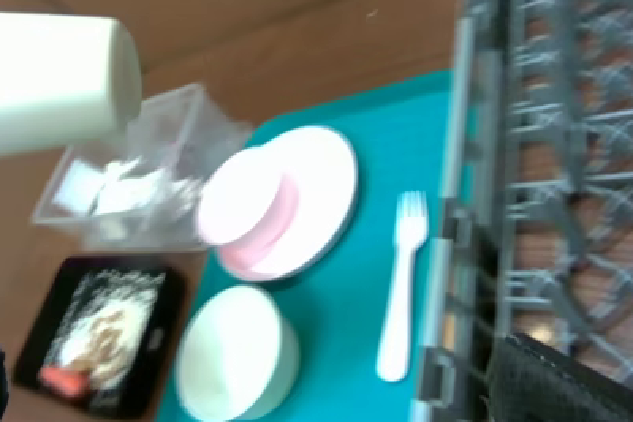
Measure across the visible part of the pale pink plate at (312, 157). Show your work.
True size ~ 17.6 cm
Opposite edges: (264, 280), (328, 128)
Size in pixels = sqrt((328 - 264)**2 + (280 - 128)**2) = 165 px
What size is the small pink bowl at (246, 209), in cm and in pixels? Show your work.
True size ~ 10.6 cm
Opposite edges: (215, 245), (277, 165)
Size in pixels = sqrt((277 - 215)**2 + (245 - 165)**2) = 101 px
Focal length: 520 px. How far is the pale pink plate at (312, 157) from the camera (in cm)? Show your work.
Distance from the camera = focal length * true size / size in pixels = 520 * 17.6 / 165 = 55.5 cm
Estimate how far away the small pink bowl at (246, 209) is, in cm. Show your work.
Distance from the camera = focal length * true size / size in pixels = 520 * 10.6 / 101 = 54.6 cm
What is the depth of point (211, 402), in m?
0.435
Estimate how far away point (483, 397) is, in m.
0.314
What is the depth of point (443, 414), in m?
0.276
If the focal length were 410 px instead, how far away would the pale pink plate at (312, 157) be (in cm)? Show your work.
Distance from the camera = focal length * true size / size in pixels = 410 * 17.6 / 165 = 43.7 cm
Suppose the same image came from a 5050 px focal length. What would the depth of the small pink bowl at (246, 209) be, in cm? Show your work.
Distance from the camera = focal length * true size / size in pixels = 5050 * 10.6 / 101 = 530.0 cm
